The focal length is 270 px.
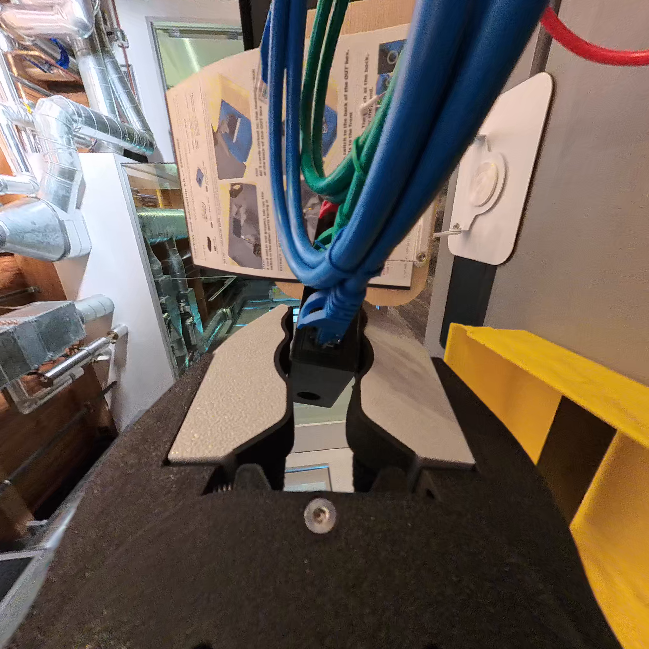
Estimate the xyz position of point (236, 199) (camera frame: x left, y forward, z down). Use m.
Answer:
(0.135, 0.420, -0.193)

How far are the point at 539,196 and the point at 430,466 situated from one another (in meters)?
0.415

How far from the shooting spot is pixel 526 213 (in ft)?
1.175

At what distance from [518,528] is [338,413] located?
378.6 centimetres

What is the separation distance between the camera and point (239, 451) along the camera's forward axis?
64mm

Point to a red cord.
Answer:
(595, 53)

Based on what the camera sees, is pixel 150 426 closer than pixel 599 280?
Yes

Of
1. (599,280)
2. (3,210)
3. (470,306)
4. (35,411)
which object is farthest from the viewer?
(35,411)

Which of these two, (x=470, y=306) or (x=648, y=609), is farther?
(x=470, y=306)

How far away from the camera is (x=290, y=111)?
106 mm

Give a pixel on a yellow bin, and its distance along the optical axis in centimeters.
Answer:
(526, 386), 36.7 centimeters

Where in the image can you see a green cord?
[317,139]

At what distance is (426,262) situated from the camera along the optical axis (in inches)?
14.61

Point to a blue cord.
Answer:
(331,311)

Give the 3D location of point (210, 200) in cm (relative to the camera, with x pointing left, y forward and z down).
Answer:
(19.1, 45.5, -20.6)

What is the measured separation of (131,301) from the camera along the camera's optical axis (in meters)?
2.640

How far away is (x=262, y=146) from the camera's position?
0.373m

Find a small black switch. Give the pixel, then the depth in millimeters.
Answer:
[317,374], 102 millimeters

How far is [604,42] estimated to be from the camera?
0.263 m

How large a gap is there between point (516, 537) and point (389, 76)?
16.30 inches

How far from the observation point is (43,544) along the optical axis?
180.8cm

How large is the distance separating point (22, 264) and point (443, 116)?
11.954ft
